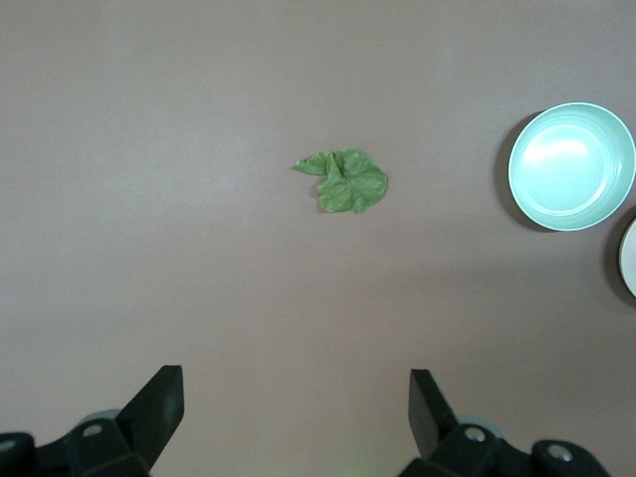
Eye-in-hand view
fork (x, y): not visible
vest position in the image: no vest in this image
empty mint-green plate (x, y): (570, 166)
